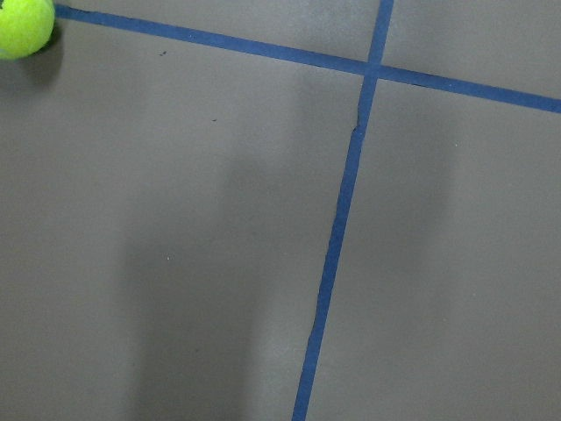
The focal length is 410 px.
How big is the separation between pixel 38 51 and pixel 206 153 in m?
0.155

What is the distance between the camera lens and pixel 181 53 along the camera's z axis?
31.1 cm

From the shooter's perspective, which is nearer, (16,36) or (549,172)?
(16,36)

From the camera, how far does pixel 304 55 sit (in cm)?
30.6

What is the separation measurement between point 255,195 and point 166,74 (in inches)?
4.56

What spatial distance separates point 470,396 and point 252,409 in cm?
16.5

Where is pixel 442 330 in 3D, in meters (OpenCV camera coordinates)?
(0.120, 0.091, 0.304)

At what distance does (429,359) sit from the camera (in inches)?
11.97

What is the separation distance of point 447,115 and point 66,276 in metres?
0.317

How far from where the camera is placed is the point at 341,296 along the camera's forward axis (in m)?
0.307

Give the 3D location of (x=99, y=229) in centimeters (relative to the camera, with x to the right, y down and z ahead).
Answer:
(-14.1, 1.6, 31.4)

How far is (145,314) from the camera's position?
313mm

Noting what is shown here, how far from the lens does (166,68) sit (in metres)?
0.311

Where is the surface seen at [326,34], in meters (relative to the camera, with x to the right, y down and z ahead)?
(0.034, -0.132, 0.307)

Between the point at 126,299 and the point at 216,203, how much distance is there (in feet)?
0.335

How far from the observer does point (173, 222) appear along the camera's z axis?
312 millimetres

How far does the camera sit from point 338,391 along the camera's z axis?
307mm

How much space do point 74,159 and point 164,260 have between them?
106mm

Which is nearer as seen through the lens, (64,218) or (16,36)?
(16,36)

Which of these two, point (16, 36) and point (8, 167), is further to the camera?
point (8, 167)

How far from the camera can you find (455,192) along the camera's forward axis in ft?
0.993
